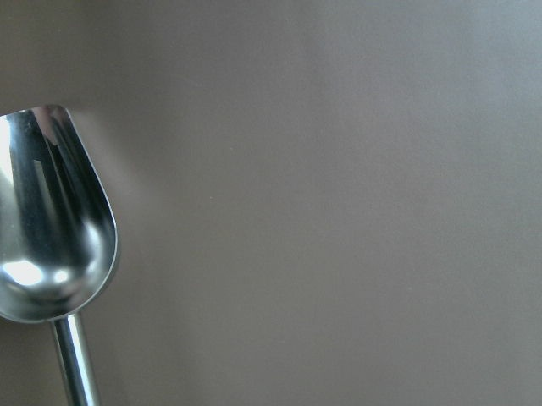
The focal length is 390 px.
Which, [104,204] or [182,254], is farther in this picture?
[182,254]

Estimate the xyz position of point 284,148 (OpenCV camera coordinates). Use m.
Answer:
(0.010, -0.040, 0.291)

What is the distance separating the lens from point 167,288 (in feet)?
0.957

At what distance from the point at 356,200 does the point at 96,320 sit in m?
0.214

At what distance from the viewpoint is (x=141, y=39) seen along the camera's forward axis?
0.915ft

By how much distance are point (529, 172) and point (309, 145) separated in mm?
175

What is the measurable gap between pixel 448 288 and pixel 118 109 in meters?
0.284

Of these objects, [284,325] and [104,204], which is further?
[284,325]

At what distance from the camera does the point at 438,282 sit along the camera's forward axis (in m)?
0.306

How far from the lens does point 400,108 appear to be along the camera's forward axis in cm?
29.5

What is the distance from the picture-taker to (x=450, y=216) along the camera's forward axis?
30.4cm

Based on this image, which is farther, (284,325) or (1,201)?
(284,325)

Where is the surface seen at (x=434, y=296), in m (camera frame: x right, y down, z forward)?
(0.127, 0.074, 0.307)

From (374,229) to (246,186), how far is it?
104 mm

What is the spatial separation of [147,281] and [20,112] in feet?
0.480

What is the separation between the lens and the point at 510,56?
11.74 inches

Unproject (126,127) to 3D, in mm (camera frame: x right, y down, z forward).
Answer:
(-105, -54, 282)

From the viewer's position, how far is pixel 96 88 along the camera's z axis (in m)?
0.279

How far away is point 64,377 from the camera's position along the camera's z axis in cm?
24.7

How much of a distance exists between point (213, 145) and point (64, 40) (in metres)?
0.127

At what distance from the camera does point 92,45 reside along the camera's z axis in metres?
0.277
